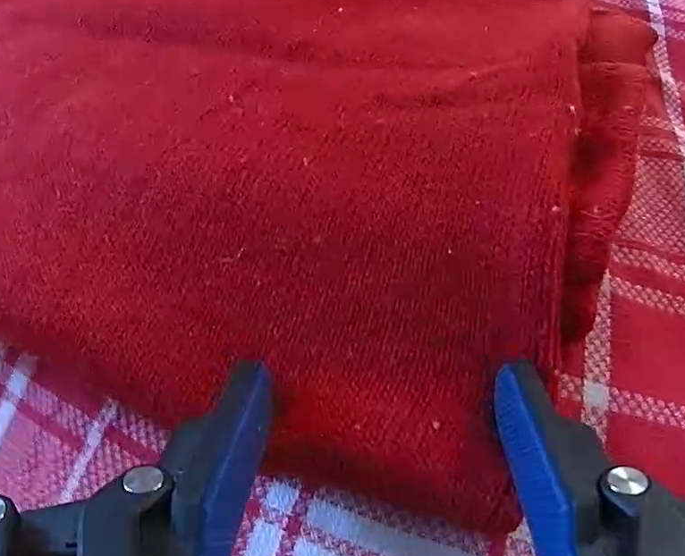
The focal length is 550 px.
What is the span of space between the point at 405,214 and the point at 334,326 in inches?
1.29

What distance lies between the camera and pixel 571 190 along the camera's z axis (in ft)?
0.451

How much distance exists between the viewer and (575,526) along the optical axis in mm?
69

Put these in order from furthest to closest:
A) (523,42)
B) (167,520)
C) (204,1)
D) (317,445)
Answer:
(204,1), (523,42), (317,445), (167,520)

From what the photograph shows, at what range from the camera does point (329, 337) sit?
12.6 centimetres

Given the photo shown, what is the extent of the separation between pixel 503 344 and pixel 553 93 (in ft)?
0.274

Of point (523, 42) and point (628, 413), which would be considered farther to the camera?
point (523, 42)

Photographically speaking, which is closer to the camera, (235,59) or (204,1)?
(235,59)

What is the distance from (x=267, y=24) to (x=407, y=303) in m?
0.128

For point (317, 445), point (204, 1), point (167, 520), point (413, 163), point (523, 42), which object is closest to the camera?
point (167, 520)

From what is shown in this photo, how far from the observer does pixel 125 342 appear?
5.14 inches

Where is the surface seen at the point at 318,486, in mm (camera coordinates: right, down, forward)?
(-6, 48, 121)

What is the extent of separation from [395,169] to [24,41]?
191 millimetres

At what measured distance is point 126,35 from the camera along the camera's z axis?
0.197 metres

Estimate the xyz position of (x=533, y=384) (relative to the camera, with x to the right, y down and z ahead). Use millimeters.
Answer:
(37, 21, 102)

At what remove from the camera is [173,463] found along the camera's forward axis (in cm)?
8.4

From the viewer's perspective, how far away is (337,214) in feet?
0.449

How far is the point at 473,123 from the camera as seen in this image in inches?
5.81

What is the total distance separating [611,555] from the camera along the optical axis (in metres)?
0.064

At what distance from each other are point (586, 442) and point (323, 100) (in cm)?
12.3

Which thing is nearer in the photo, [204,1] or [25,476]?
[25,476]

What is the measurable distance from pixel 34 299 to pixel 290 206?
78 mm

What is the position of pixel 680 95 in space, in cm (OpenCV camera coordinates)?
(14.6, -7.7, 19.6)
